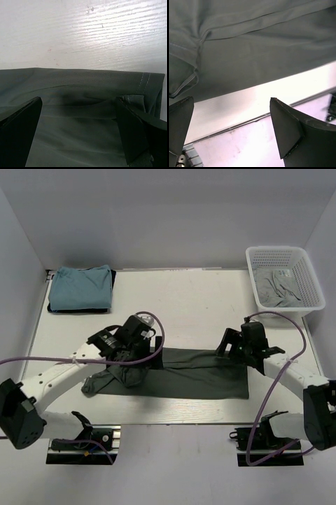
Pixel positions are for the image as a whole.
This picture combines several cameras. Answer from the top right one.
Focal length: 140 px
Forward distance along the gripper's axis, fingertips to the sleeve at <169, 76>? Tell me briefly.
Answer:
Estimated 79mm.
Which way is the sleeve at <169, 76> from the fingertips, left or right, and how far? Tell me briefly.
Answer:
Approximately 112mm to the left.
